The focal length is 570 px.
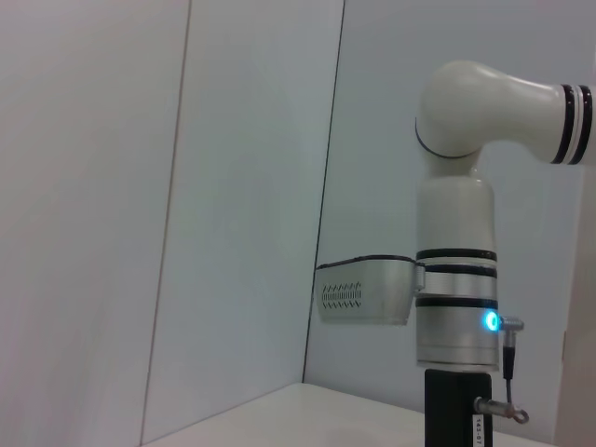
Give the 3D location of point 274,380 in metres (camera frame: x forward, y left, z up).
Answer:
(0.873, 0.027, -0.237)

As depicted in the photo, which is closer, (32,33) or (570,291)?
(32,33)

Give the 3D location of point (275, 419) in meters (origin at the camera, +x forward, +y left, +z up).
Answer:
(0.757, 0.022, -0.257)

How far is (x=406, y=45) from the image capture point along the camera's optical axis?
0.935m

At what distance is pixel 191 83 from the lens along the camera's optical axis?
0.633 m

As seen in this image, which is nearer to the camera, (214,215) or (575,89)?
(575,89)

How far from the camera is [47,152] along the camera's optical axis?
47.0 centimetres

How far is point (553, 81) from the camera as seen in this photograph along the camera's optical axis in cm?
83.7

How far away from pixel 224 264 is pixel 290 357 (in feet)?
0.880

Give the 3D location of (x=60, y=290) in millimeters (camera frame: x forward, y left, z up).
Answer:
(495, 200, -55)

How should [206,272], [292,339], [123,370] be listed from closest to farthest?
1. [123,370]
2. [206,272]
3. [292,339]

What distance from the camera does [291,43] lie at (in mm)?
836

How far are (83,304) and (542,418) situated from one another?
2.133 ft

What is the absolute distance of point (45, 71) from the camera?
462 mm

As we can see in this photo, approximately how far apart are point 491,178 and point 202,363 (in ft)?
1.659

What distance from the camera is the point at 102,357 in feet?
1.793

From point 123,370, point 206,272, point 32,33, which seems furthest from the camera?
point 206,272

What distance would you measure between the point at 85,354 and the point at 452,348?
12.88 inches

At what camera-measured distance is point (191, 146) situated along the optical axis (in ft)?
2.100

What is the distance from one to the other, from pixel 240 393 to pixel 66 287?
35.8cm

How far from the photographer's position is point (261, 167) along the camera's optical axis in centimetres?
78.6

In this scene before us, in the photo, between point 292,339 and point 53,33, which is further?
point 292,339

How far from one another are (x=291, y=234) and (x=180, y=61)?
13.99 inches
